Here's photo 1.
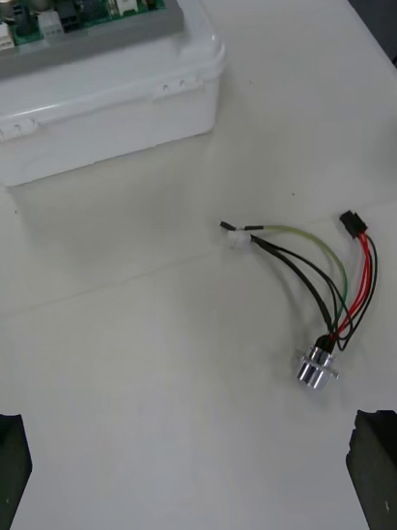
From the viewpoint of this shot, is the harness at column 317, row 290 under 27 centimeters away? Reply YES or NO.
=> NO
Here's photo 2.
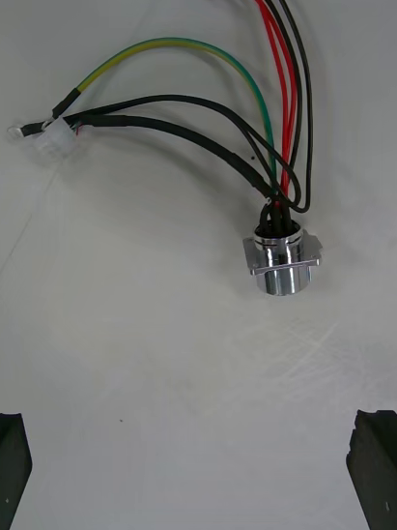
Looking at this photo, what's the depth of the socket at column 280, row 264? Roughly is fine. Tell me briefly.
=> Estimated at 18 centimeters.
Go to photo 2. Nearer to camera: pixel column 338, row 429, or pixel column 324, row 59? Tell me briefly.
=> Pixel column 324, row 59 is closest.
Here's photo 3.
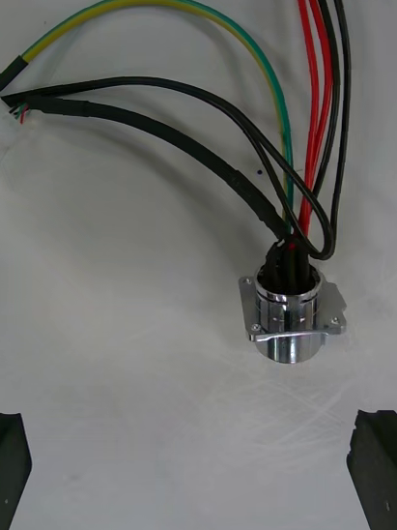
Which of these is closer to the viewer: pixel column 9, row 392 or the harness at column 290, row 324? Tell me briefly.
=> The harness at column 290, row 324 is in front.
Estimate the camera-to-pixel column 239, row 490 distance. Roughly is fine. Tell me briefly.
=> Roughly 18 centimeters.
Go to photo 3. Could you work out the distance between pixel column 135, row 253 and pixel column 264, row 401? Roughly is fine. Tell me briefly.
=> Close to 8 centimeters.
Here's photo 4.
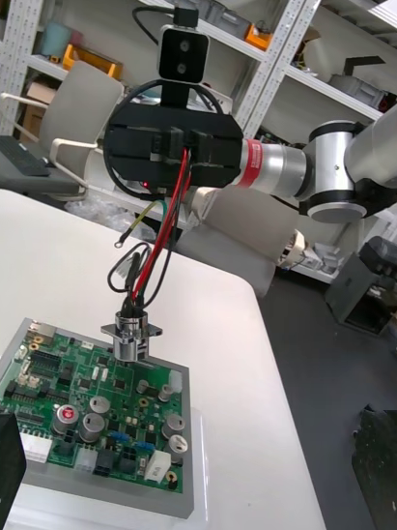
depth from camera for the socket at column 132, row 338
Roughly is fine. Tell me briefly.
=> It's 35 centimeters away.
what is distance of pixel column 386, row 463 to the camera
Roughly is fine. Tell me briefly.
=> 9 centimeters.
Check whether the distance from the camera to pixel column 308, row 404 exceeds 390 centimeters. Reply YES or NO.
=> NO
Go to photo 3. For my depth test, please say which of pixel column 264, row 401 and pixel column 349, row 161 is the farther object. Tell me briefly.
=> I'd go with pixel column 264, row 401.
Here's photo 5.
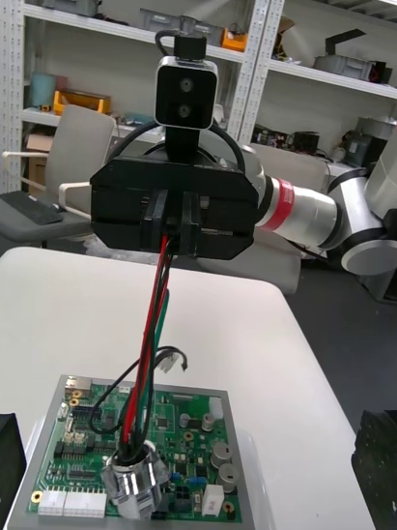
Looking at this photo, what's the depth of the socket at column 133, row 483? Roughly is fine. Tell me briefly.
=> Its depth is about 29 centimeters.
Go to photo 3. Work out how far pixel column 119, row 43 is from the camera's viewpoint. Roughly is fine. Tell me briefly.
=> 14 centimeters, roughly.
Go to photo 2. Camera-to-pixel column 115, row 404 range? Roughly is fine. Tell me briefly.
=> Looks like 23 centimeters.
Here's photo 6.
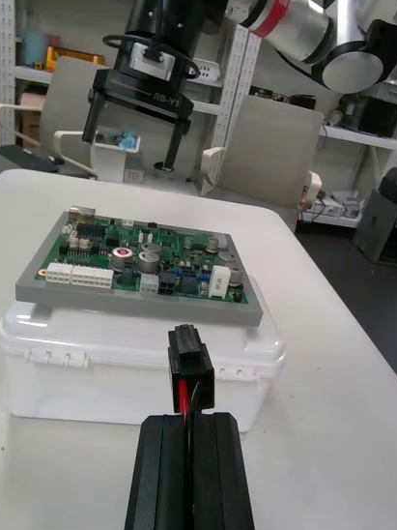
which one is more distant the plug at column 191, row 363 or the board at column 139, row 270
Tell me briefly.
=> Probably the board.
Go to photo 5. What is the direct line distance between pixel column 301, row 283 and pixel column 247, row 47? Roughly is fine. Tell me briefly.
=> Roughly 161 centimeters.
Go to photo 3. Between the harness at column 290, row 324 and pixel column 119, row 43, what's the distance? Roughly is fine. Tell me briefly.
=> Around 12 centimeters, point to point.
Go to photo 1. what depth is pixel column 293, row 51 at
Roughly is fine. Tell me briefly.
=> Its depth is about 47 centimeters.
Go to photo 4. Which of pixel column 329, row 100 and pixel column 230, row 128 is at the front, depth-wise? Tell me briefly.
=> Pixel column 230, row 128.
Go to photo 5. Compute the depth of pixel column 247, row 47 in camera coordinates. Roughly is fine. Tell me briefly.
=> It's roughly 227 centimeters from the lens.
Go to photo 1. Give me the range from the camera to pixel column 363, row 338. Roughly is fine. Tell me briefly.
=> It's about 34 centimeters away.
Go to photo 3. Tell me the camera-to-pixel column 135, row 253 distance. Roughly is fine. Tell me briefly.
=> Approximately 16 centimeters.
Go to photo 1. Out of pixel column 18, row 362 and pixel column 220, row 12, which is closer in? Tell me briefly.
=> I'd say pixel column 18, row 362.
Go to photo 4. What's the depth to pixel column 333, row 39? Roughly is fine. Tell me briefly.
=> About 263 centimeters from the camera.
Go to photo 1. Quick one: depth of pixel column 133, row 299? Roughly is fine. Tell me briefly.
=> The depth is 35 centimeters.
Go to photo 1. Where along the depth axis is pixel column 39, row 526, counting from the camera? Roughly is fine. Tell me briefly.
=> Depth: 29 centimeters.
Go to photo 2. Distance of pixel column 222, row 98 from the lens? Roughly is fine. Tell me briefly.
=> Around 19 centimeters.
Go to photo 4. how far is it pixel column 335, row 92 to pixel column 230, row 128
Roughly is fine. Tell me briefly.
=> That's roughly 256 centimeters.
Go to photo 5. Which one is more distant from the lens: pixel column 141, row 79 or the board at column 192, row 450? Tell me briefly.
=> Pixel column 141, row 79 is deeper.
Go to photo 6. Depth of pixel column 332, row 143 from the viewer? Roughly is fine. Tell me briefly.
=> It's 309 centimeters away.
